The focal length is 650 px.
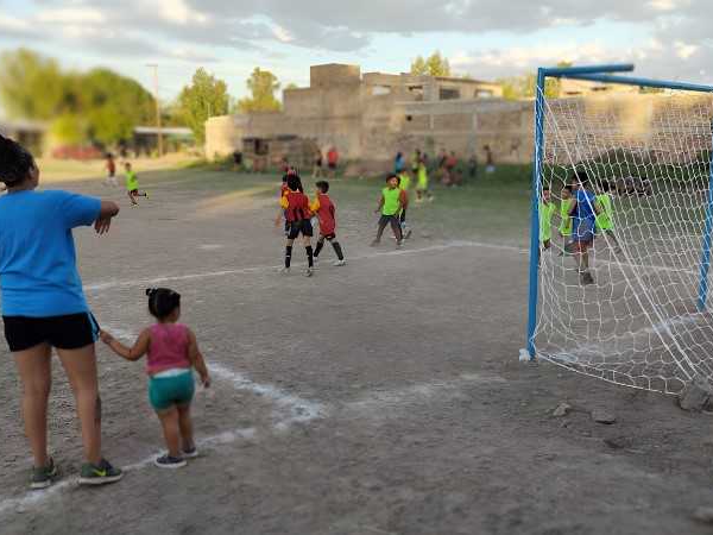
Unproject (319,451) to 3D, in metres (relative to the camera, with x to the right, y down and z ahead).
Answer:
(-0.24, 1.17, 4.18)

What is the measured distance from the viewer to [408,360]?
6070 millimetres

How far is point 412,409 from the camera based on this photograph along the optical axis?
4.88 meters

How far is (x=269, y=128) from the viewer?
44.1m

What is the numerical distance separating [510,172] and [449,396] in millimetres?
26892

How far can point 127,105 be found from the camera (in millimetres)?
2687

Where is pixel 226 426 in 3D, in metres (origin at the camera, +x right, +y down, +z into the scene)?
(-0.91, 1.12, 4.61)

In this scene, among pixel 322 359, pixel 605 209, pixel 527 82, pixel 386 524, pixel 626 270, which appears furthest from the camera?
pixel 527 82

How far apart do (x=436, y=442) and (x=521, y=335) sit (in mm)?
2883

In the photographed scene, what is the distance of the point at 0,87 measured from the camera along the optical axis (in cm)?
191

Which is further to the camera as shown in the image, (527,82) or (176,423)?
(527,82)

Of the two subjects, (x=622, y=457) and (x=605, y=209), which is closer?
(x=622, y=457)

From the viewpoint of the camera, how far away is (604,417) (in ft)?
14.9

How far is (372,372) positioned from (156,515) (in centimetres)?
260

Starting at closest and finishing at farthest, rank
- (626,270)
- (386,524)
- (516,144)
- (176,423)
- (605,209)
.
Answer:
1. (386,524)
2. (176,423)
3. (605,209)
4. (626,270)
5. (516,144)

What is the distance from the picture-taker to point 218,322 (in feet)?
24.6

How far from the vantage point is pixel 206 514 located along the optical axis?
345cm

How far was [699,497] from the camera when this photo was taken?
3457 mm

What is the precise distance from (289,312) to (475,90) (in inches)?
1409

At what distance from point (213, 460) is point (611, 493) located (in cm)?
235

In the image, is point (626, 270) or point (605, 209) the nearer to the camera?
point (605, 209)

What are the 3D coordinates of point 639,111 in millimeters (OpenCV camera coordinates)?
(6793, -3745, 15423)

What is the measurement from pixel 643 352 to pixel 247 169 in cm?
2961
